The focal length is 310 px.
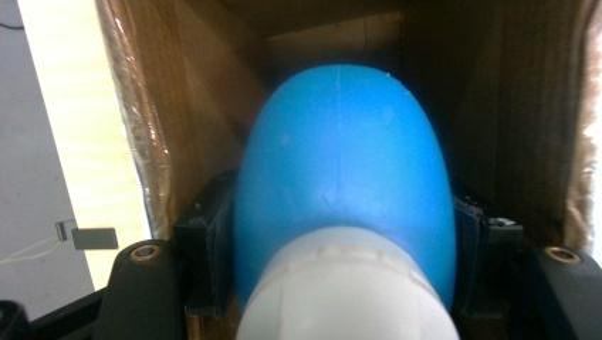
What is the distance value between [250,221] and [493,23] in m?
0.091

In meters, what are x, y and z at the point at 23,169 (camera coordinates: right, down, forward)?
(-0.921, -0.004, 1.013)

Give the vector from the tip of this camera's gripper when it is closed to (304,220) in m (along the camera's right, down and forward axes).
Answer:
(-0.009, 0.003, -0.047)

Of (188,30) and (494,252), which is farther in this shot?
(188,30)

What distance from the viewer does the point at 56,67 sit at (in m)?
0.261

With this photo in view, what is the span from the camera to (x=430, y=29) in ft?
0.492

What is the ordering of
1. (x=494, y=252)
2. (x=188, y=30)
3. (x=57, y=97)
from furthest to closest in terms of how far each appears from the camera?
(x=57, y=97), (x=188, y=30), (x=494, y=252)

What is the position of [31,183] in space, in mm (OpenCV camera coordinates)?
(-899, 43, 1019)

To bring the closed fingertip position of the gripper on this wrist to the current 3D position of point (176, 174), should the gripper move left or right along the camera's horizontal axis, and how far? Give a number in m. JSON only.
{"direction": "left", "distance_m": 0.038}

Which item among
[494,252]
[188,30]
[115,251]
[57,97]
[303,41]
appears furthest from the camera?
[115,251]

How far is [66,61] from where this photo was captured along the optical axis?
0.848ft

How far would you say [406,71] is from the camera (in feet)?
0.657

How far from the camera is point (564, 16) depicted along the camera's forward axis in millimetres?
63

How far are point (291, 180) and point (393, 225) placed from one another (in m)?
0.024

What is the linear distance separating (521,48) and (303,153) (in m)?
0.063

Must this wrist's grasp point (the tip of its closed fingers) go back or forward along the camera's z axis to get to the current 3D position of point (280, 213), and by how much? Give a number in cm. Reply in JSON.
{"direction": "back", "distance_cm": 4.5}

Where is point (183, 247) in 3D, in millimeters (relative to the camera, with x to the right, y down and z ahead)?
(-25, 17, 66)

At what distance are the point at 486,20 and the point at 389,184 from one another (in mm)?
70

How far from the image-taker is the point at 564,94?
0.209 feet

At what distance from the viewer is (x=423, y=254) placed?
0.067 metres

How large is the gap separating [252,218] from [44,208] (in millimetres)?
1289

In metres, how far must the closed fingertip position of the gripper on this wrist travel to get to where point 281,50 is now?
0.139

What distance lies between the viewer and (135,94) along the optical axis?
71 mm

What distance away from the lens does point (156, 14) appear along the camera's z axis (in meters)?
0.080

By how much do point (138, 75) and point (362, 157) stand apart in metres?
0.055
